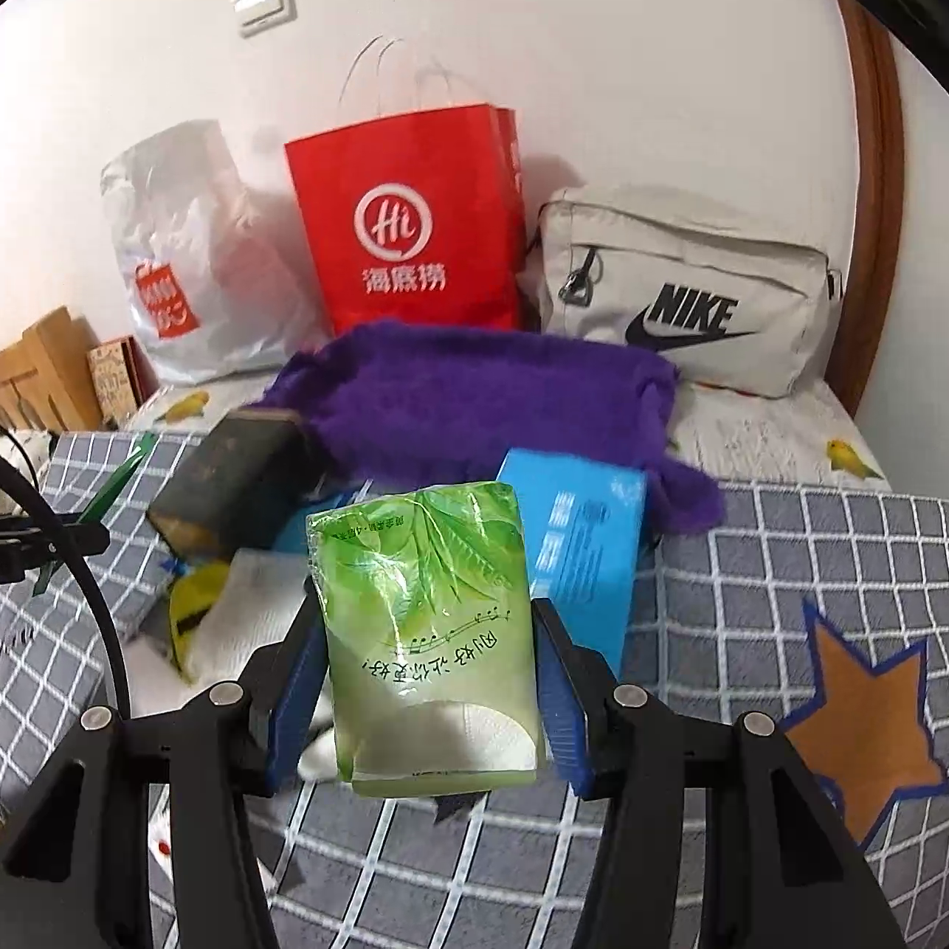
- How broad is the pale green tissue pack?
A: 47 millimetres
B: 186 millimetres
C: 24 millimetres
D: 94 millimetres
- A
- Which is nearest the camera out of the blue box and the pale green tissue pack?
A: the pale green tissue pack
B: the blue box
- A
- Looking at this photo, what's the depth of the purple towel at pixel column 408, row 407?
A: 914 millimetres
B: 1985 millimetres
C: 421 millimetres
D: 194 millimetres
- C
